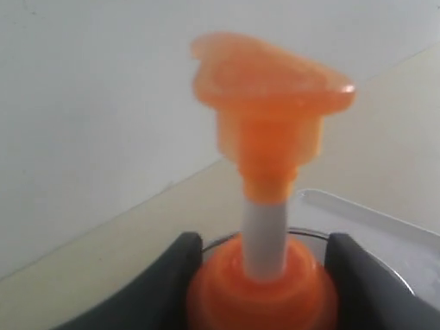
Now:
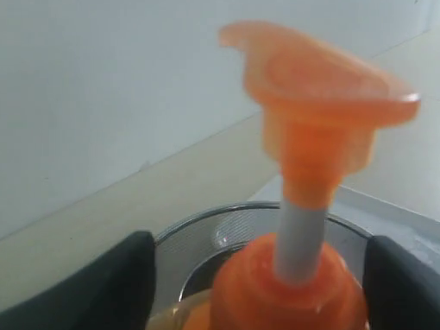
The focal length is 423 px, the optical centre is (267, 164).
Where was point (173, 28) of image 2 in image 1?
[192, 58]
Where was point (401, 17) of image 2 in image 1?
[423, 25]
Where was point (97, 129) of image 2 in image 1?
[124, 155]
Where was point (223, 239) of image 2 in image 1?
hidden
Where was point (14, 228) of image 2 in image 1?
[50, 248]
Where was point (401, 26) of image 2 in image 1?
[423, 33]
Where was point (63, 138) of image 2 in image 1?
[93, 165]
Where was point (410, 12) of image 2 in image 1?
[432, 19]
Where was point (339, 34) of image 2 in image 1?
[357, 47]
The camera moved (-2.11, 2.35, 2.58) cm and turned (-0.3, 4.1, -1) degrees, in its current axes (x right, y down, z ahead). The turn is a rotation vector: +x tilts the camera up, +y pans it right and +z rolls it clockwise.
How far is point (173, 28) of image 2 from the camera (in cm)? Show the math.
Match in image 1: (192, 58)
Lens distortion: small
Corrected for the turn = (192, 58) rotated by (0.3, -4.1, 1) degrees = (162, 52)
Parallax in y = 52 − 28 = 24 px
Pixels from centre = 52 − 164 = -112 px
Depth = (focal length × move down − pixels from centre × move ahead) ÷ parallax = (423 × 2.35 − (-112) × 2.58) ÷ 24 = (994.05 − (-288.96)) ÷ 24 = 1283.01 ÷ 24 = 53.5 cm
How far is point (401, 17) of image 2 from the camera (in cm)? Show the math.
Match in image 1: (423, 25)
Lens distortion: small
Corrected for the turn = (423, 25) rotated by (0.3, -4.1, 1) degrees = (392, 28)
Parallax in y = 28 − 17 = 11 px
Pixels from centre = 28 − 164 = -136 px
Depth = (focal length × move down − pixels from centre × move ahead) ÷ parallax = (423 × 2.35 − (-136) × 2.58) ÷ 11 = (994.05 − (-350.88)) ÷ 11 = 1344.93 ÷ 11 = 122.3 cm
